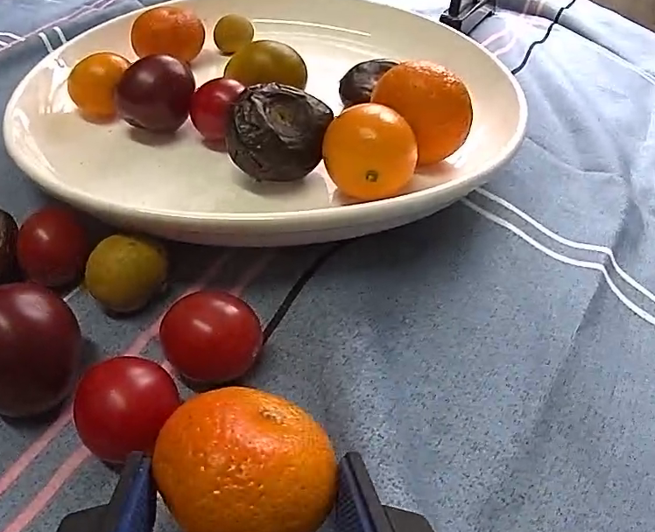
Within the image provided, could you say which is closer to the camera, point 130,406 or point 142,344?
point 130,406

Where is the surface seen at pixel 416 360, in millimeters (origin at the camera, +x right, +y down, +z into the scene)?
(29, 30, 172)

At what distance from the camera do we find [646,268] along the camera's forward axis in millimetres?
220

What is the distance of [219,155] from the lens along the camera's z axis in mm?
239

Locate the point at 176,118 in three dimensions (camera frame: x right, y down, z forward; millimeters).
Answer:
(-68, -70, 237)

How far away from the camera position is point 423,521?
89 millimetres

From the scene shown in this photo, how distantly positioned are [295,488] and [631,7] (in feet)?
3.662

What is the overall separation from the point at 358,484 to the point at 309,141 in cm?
14.5

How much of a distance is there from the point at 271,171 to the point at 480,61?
15.3 cm

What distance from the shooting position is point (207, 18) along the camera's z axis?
0.333 meters

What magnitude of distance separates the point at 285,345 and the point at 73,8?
0.425 meters

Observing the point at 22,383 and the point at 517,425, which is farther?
the point at 517,425

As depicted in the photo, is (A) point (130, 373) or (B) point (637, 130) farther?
(B) point (637, 130)

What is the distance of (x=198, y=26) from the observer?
0.961ft

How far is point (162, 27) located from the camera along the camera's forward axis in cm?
28.2

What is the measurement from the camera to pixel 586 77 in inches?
14.48

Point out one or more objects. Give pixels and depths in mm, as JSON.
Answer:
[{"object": "tablecloth", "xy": [637, 347], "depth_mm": 185}, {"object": "mandarin", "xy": [248, 475], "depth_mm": 101}]

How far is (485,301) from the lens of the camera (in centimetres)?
19.2
